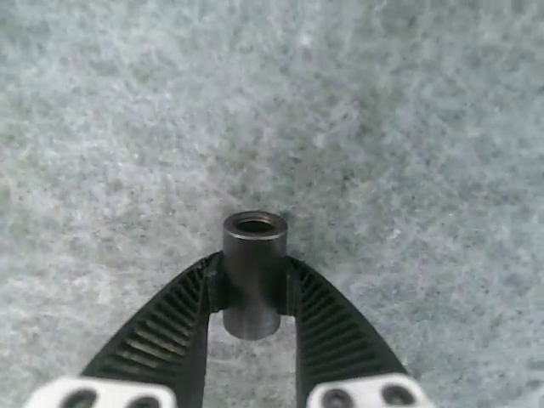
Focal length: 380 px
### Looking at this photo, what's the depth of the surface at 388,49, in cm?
Its depth is about 10.8 centimeters.

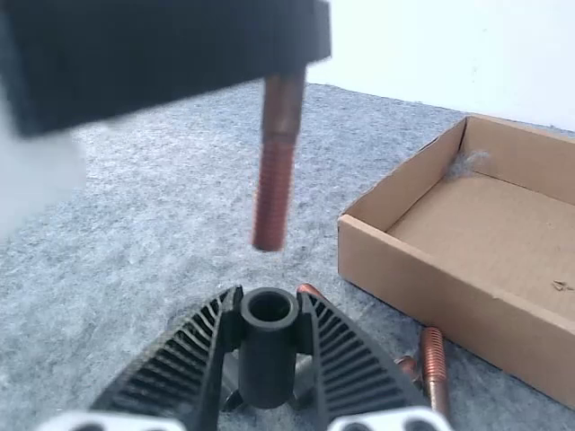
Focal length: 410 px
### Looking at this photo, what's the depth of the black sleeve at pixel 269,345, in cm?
Its depth is about 11.7 centimeters.

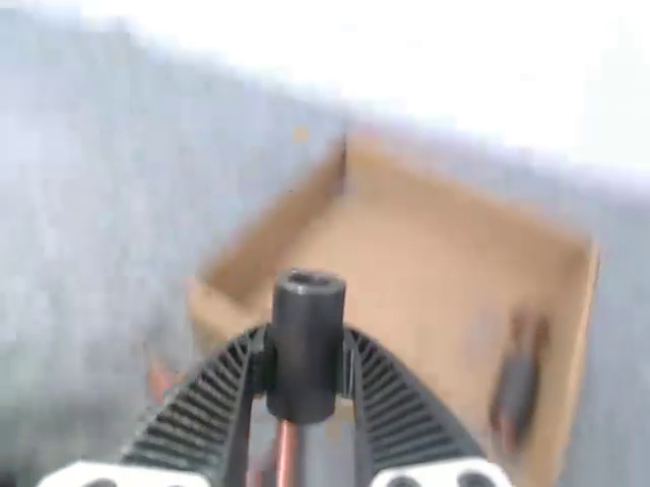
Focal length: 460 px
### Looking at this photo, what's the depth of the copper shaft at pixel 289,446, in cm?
Its depth is about 19.4 centimeters.

